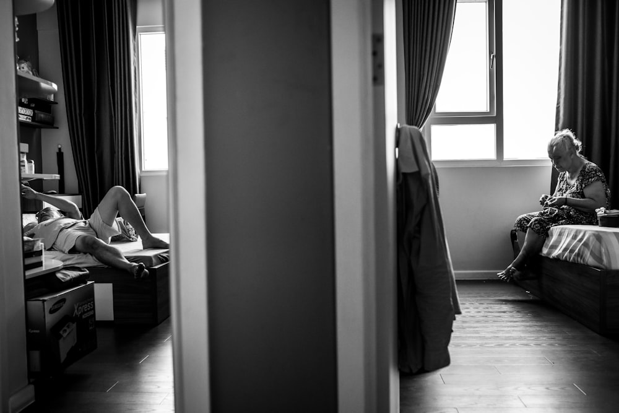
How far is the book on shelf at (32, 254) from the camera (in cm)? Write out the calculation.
Opposite edges: (23, 255), (43, 253)
True size ≈ 8.1 cm
Size in the image = √((43 - 23)² + (255 - 253)²) = 20 px
Focal length ≈ 480 px
Depth = focal length × true size / size in the image = 480 × 8.1 / 20 = 194.4 cm
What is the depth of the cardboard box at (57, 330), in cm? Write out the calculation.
Opposite edges: (92, 282), (32, 378)
True size ≈ 46.3 cm
Size in the image = √((92 - 32)² + (378 - 282)²) = 113 px
Depth = focal length × true size / size in the image = 480 × 46.3 / 113 = 196.7 cm
